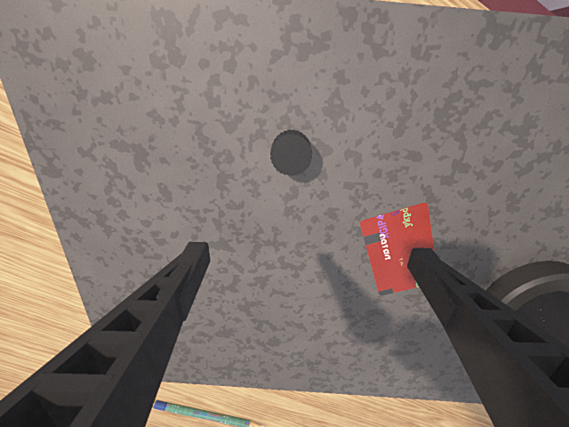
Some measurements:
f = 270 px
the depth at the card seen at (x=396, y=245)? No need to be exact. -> Around 23 cm
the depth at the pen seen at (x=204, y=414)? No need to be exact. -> Around 35 cm
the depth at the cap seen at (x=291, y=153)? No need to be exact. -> Around 18 cm
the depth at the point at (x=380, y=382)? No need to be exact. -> Around 32 cm
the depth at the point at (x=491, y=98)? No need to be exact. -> Around 18 cm
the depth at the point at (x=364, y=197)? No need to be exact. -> Around 21 cm
